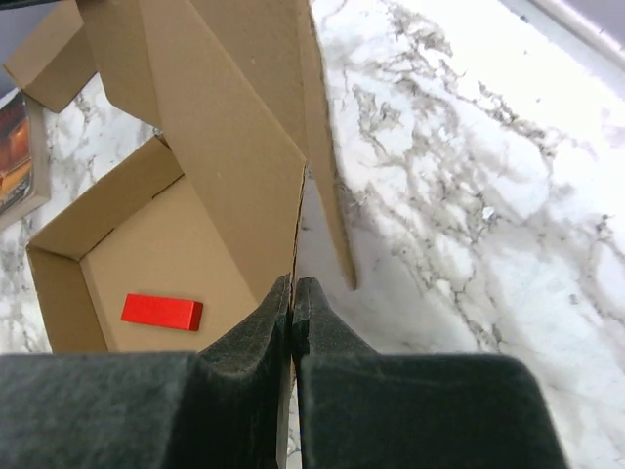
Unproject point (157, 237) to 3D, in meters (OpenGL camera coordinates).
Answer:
(-0.162, -0.002, -0.398)

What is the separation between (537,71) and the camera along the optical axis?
347 mm

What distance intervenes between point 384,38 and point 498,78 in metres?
0.130

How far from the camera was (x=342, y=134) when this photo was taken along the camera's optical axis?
1.285ft

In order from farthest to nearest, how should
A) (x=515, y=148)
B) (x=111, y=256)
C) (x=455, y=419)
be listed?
(x=111, y=256)
(x=515, y=148)
(x=455, y=419)

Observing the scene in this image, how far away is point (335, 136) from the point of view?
394 millimetres

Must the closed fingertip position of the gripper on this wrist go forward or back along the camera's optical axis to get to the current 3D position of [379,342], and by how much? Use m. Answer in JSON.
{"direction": "forward", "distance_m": 0.168}

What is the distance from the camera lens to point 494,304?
0.299 m

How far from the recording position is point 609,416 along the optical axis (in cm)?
25.5

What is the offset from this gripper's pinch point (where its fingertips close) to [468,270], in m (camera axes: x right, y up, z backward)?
(0.132, -0.009, -0.164)

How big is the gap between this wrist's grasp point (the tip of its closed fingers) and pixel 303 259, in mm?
214

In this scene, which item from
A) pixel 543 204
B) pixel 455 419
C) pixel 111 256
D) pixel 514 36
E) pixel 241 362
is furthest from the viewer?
pixel 111 256

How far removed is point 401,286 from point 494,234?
8.7 centimetres

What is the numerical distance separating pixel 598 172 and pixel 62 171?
0.609 meters

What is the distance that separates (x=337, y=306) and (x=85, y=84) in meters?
0.508

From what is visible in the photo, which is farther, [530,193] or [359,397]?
[530,193]

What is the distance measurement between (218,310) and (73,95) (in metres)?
0.432

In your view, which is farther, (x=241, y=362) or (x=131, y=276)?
(x=131, y=276)

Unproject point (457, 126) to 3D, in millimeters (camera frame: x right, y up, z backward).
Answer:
(133, 102, -355)

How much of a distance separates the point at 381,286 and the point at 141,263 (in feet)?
0.803

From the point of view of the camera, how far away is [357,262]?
0.345 meters

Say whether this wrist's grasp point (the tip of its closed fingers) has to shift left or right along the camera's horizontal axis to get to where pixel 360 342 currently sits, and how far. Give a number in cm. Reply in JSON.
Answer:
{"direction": "right", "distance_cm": 1.7}

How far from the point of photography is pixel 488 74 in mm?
361

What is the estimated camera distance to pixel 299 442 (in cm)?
6.5

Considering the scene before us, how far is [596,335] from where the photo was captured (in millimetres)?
271

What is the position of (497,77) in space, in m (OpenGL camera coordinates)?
(0.172, 0.149, -0.358)
